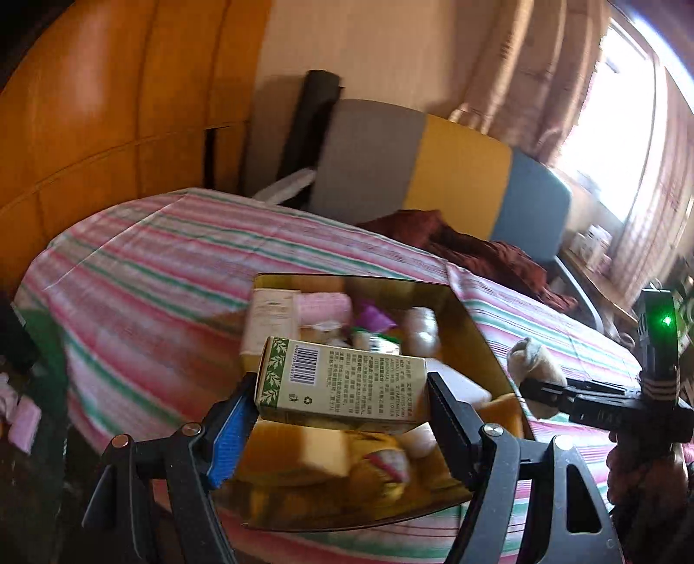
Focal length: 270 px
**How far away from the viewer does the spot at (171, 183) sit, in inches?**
Somewhere near 31.5 inches.

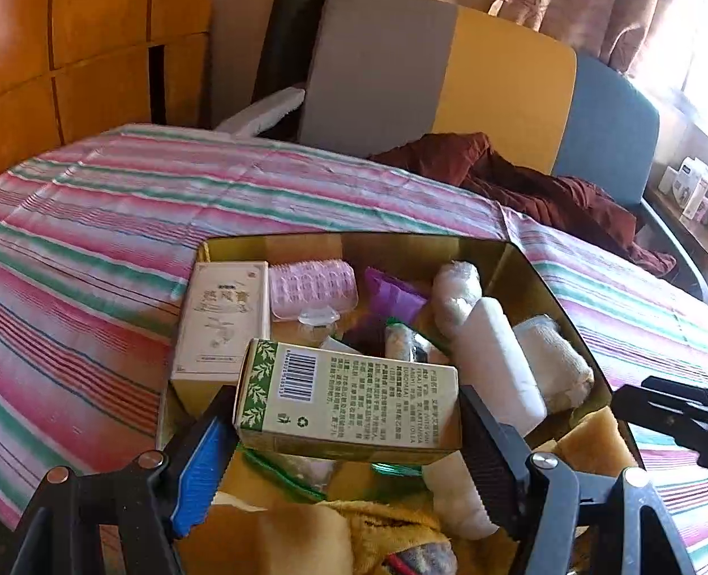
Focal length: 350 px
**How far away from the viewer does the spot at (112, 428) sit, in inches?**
Somewhere near 6.9 inches.

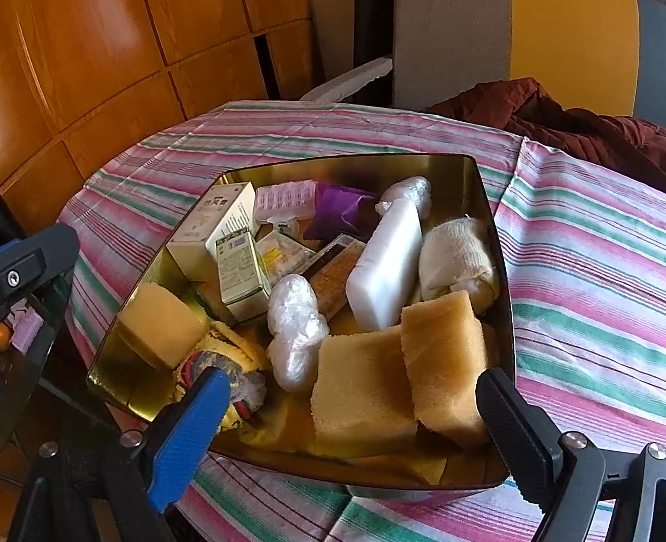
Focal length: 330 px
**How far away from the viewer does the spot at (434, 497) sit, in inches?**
Somewhere near 5.2 inches.

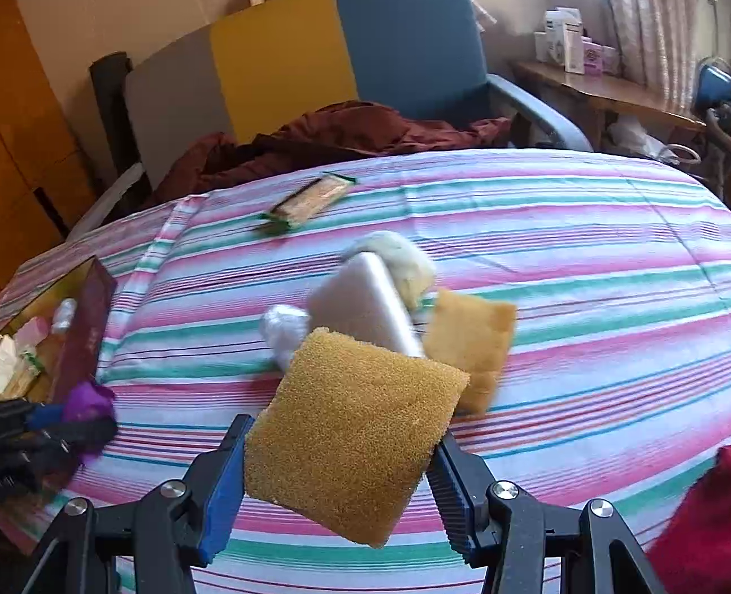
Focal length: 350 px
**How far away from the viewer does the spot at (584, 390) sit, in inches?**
Somewhere near 7.7 inches.

